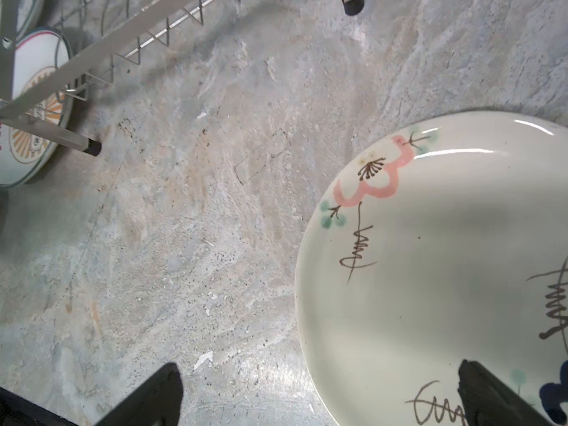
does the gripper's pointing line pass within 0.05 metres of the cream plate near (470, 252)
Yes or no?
No.
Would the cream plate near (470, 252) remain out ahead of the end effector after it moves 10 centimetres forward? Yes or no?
No.
